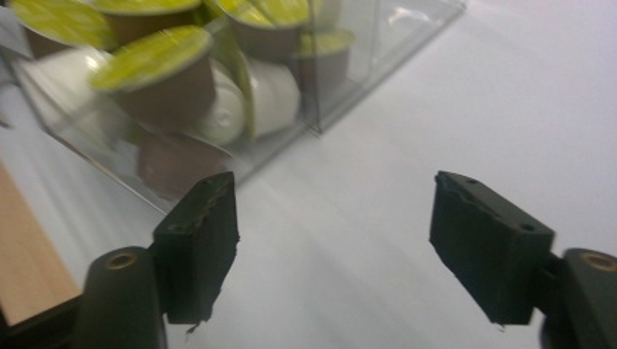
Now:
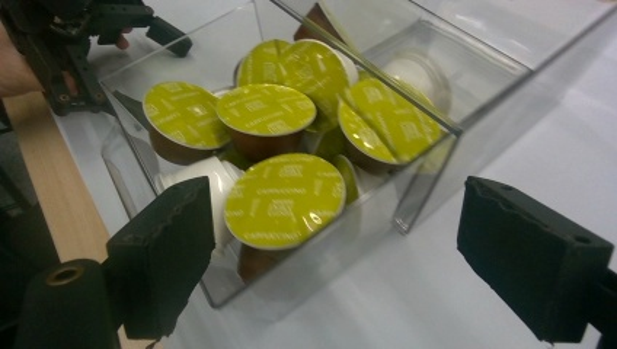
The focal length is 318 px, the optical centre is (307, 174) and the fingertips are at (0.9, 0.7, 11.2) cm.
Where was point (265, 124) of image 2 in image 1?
[137, 5]
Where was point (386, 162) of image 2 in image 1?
[262, 27]
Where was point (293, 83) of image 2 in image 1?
out of view
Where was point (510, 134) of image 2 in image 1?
[411, 36]
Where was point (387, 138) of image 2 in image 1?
[263, 7]
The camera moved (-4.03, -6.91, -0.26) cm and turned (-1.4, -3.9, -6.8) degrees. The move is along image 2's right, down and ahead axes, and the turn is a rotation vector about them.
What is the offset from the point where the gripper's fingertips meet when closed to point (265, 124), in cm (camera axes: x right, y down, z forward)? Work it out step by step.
In image 1: (137, 5)
Lens distortion: small
Without the rotation = (137, 5) rotated by (1.4, 3.9, 6.8) degrees = (183, -17)
Shift in y = -17 - 124 = -141 px
Pixels from centre = -17 - 174 = -191 px
Depth = (focal length * move down - pixels from centre * move ahead) / shift = (318 * (-6.91) - (-191) * (-0.26)) / (-141) = (-2197.38 - 49.66) / (-141) = -2247.04 / (-141) = 15.9 cm
Right of the camera = (x - centre x) * depth / focal length = (265 - 307) * 15.9 / 318 = -2.1 cm
Down from the camera = (y - centre y) * depth / focal length = (124 - 174) * 15.9 / 318 = -2.5 cm
Offset = (right, down, depth) - fingertips = (-2.1, -2.5, 15.9) - (0.9, 0.7, 11.2) = (-3.0, -3.2, 4.7) cm
Would the fingertips close on that exact spot? no
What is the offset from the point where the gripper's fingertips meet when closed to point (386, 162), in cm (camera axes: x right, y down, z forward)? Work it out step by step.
In image 1: (262, 27)
Lens distortion: small
Without the rotation = (262, 27) rotated by (1.4, 3.9, 6.8) degrees = (302, 15)
Shift in y = 15 - 162 = -147 px
Pixels from centre = 15 - 174 = -159 px
Depth = (focal length * move down - pixels from centre * move ahead) / shift = (318 * (-6.91) - (-159) * (-0.26)) / (-147) = (-2197.38 - 41.34) / (-147) = -2238.72 / (-147) = 15.2 cm
Right of the camera = (x - centre x) * depth / focal length = (386 - 307) * 15.2 / 318 = 3.8 cm
Down from the camera = (y - centre y) * depth / focal length = (162 - 174) * 15.2 / 318 = -0.6 cm
Offset = (right, down, depth) - fingertips = (3.8, -0.6, 15.2) - (0.9, 0.7, 11.2) = (2.9, -1.3, 4.0) cm
Would the fingertips close on that exact spot? no
